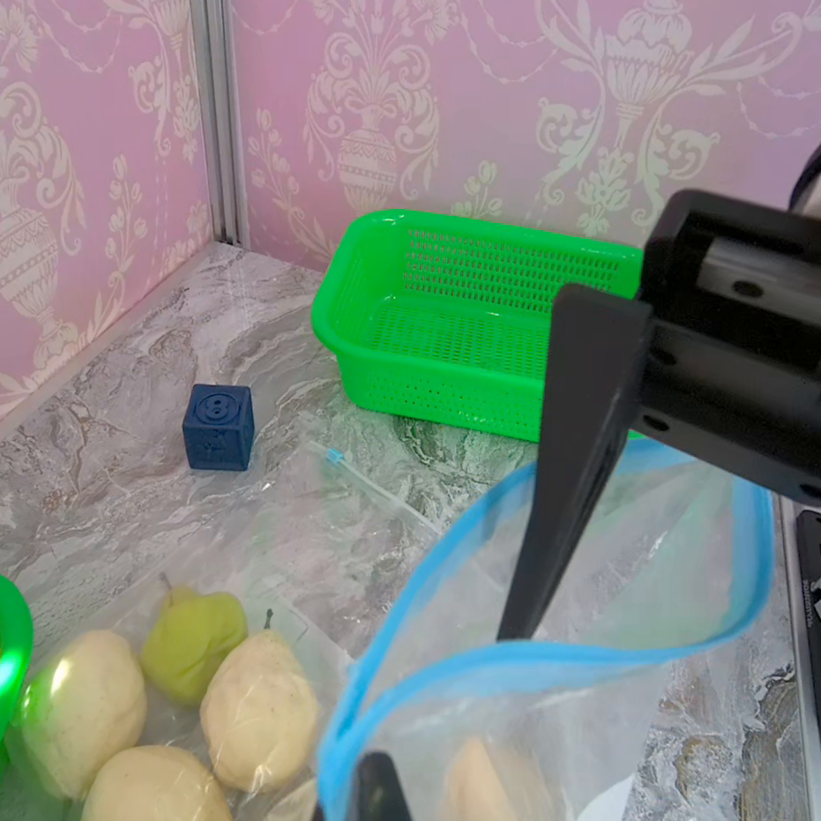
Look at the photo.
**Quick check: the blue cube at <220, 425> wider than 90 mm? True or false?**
False

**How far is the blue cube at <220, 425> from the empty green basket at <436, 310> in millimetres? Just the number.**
333

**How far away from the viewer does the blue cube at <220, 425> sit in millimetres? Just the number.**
524

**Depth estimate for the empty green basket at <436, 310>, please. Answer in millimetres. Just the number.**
735

